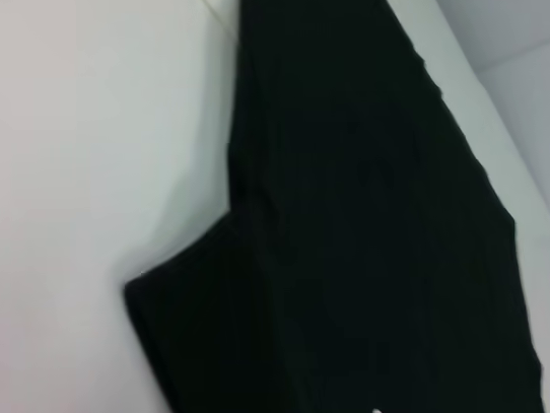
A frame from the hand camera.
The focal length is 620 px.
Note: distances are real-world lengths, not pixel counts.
The Euclidean distance from the spot at (506, 276) to the spot at (363, 54) measures 0.31 m.
The direct distance between the spot at (370, 335) and the spot at (397, 314) works out to 0.05 m.
Relative to the camera, the spot at (506, 276) is deeper than the spot at (476, 273) by 0.09 m.
